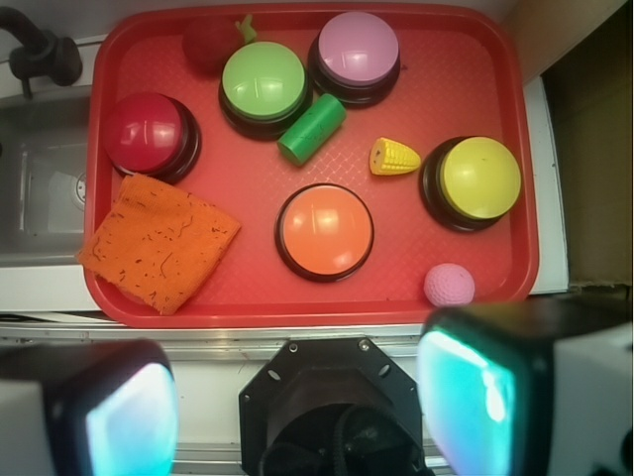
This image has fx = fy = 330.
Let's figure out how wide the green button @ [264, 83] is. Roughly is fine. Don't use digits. seven centimetres
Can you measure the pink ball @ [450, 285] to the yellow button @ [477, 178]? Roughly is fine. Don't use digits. nine centimetres
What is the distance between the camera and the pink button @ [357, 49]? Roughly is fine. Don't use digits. twenty-eight centimetres
